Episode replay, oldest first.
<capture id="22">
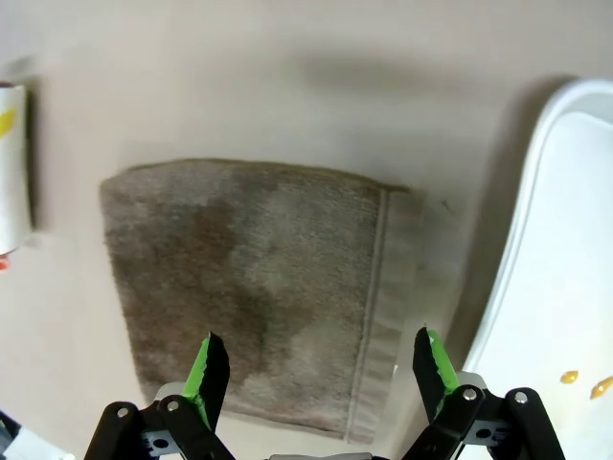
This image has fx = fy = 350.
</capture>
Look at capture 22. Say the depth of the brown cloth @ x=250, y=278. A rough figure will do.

18 cm

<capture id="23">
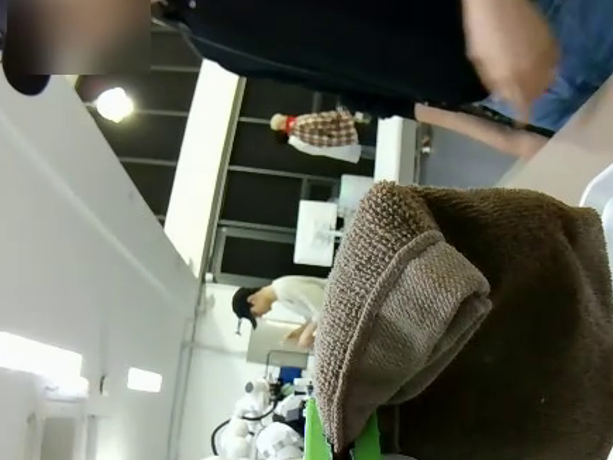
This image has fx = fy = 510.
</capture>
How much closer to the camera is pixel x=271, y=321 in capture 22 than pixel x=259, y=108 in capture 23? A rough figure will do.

718 cm

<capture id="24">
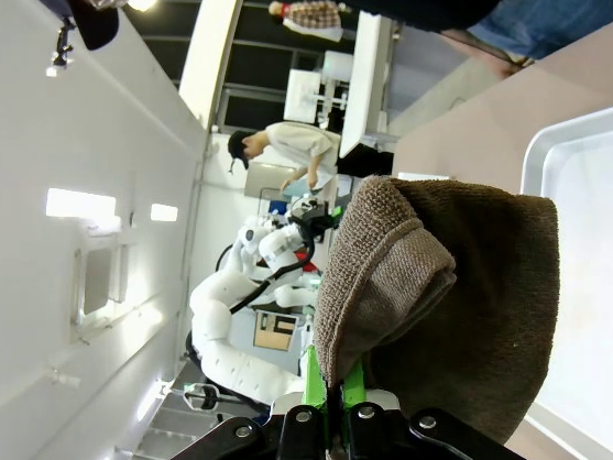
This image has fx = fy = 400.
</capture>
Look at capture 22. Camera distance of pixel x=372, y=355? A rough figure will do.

18 cm

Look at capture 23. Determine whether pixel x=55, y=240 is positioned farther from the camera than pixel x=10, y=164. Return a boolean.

true

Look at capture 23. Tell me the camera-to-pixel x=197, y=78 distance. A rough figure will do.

708 cm

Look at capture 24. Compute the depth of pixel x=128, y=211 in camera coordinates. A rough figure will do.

345 cm

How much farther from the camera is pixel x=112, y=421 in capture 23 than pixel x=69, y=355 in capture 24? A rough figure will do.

122 cm

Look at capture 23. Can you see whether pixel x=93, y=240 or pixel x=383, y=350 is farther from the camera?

pixel x=93, y=240

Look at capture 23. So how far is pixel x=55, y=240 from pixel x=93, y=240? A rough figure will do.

53 cm

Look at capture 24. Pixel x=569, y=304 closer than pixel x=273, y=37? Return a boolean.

true

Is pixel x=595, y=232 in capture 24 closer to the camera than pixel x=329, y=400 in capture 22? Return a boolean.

false

